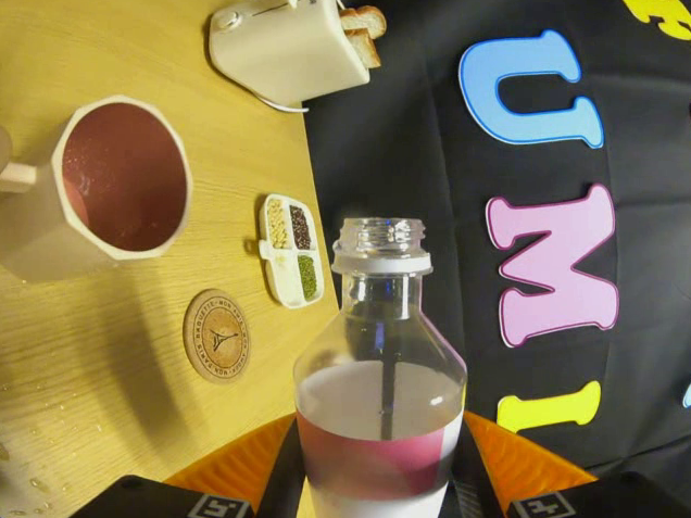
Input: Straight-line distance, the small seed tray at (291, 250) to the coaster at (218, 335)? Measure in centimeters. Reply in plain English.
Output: The direct distance between the small seed tray at (291, 250) and the coaster at (218, 335) works out to 18.8 cm.
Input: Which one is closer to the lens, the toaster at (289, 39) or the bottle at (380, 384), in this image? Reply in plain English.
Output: Looking at the toaster at (289, 39) and the bottle at (380, 384), what sits nearer the lens is the bottle.
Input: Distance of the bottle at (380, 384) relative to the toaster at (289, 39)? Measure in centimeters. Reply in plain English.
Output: The straight-line distance between the toaster at (289, 39) and the bottle at (380, 384) is 39.4 cm.
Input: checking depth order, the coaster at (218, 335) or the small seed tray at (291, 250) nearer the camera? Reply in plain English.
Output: In the depth comparison of the coaster at (218, 335) and the small seed tray at (291, 250), the closer one is the coaster.
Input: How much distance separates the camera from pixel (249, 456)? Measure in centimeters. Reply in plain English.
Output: The distance between the lens and pixel (249, 456) is 10.2 cm.
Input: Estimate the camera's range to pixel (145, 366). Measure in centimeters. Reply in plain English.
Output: Pixel (145, 366) has a depth from the camera of 22.6 cm.
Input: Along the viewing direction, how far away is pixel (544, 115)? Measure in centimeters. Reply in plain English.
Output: Relative to the camera, pixel (544, 115) sits at a depth of 58.0 cm.
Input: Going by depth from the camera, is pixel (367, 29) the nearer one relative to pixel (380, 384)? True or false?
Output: False
